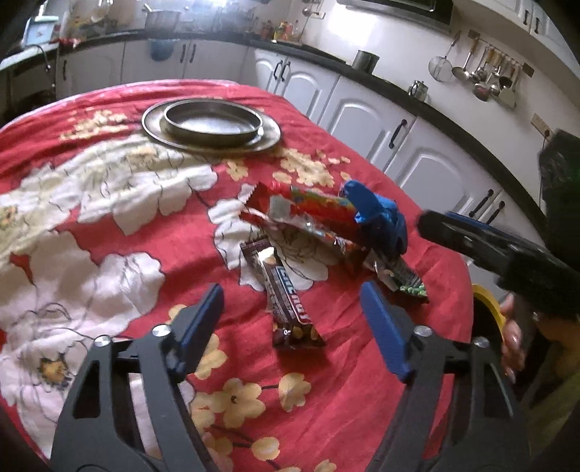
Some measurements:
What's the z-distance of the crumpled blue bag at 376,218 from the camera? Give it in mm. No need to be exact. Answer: 166 millimetres
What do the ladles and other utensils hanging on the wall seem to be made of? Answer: They seem to be made of shiny metal.
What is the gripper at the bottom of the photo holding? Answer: Nothing, its jaws are open
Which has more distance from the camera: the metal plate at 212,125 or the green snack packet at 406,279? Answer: The metal plate
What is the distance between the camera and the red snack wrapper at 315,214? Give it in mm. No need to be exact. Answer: 190 millimetres
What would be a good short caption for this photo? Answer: Wrappers on a floral tablecloth in a kitchen
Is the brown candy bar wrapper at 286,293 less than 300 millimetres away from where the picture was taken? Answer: Yes
